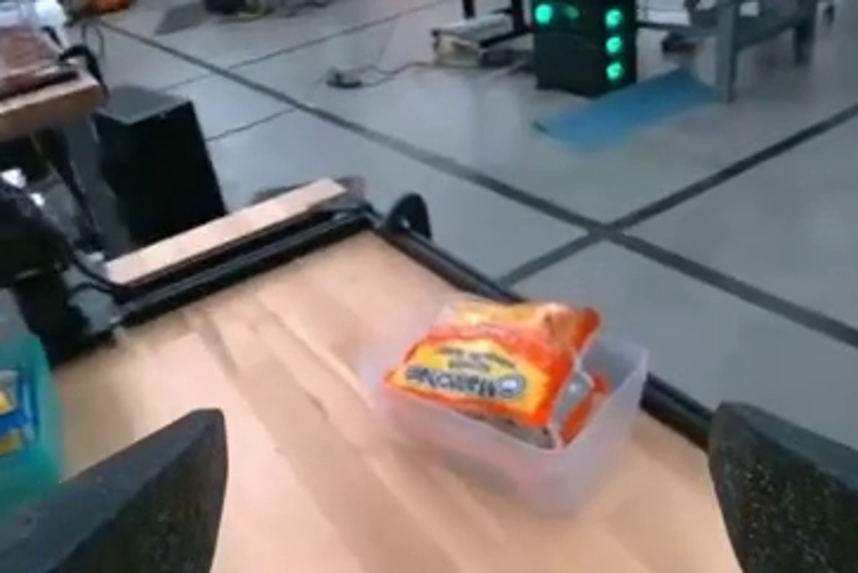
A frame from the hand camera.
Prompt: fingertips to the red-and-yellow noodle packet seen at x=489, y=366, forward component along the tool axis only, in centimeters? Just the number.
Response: 38.4

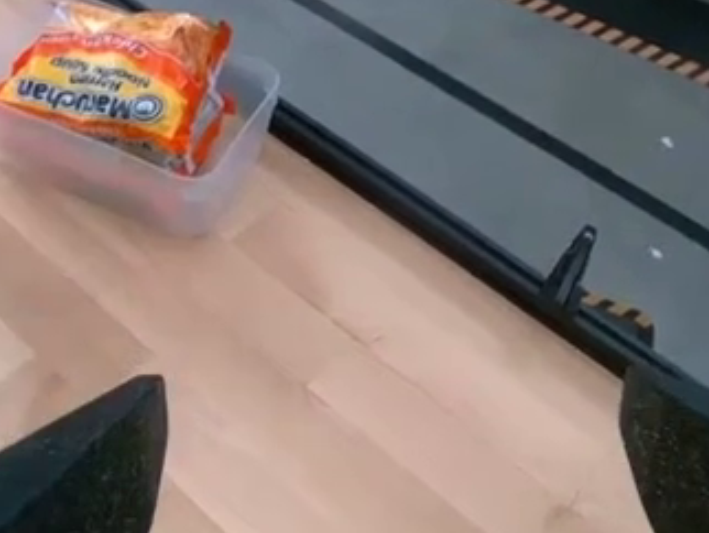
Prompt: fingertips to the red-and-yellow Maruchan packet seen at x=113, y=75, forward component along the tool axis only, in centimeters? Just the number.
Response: 36.4

